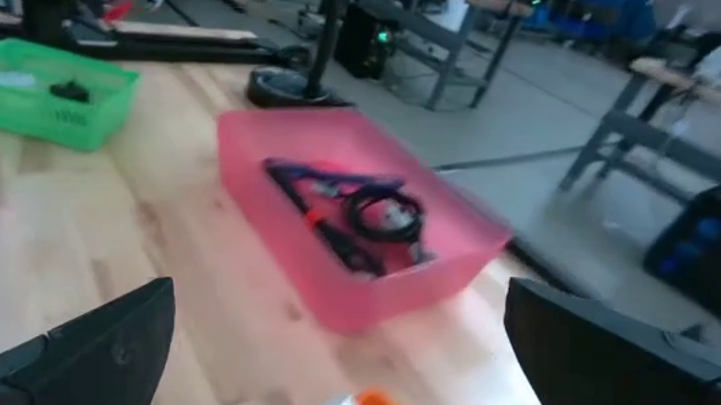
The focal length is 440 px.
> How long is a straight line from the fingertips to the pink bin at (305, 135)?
approximately 0.431 m
